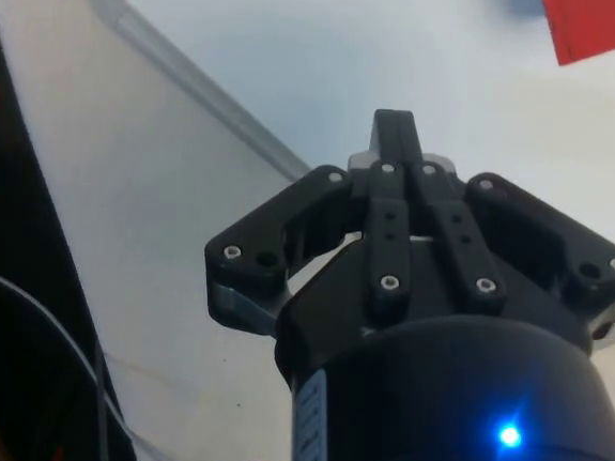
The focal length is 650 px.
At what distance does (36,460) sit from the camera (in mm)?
917

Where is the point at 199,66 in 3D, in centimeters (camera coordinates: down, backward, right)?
(-9.1, -36.4, -6.0)

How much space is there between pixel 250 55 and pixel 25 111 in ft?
0.515

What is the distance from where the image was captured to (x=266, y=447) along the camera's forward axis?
2.141ft

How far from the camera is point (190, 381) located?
0.591 metres

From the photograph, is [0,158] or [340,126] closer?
[340,126]

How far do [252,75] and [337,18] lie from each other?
0.059 m

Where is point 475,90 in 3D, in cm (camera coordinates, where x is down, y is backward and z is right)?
(-7.5, -34.8, 9.0)

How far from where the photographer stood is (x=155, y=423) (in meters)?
0.652

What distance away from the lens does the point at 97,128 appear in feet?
1.342

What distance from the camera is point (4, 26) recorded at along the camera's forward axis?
0.370 m

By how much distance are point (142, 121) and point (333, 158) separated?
118 mm

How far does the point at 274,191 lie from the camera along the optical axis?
0.421 meters

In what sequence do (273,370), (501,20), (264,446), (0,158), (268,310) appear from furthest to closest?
1. (0,158)
2. (264,446)
3. (273,370)
4. (501,20)
5. (268,310)

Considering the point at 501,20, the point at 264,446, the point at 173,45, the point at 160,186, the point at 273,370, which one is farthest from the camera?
the point at 264,446

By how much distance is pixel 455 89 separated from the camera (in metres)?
0.349

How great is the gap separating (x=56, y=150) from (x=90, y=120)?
0.131 ft

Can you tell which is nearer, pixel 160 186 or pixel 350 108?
pixel 350 108

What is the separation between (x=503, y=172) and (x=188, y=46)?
0.193 meters

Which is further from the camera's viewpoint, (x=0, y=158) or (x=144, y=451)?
(x=0, y=158)

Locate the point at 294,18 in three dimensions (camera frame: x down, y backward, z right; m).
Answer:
(-0.109, -0.337, -0.007)

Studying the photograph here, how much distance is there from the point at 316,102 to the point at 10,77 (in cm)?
18.8

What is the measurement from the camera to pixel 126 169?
428 millimetres
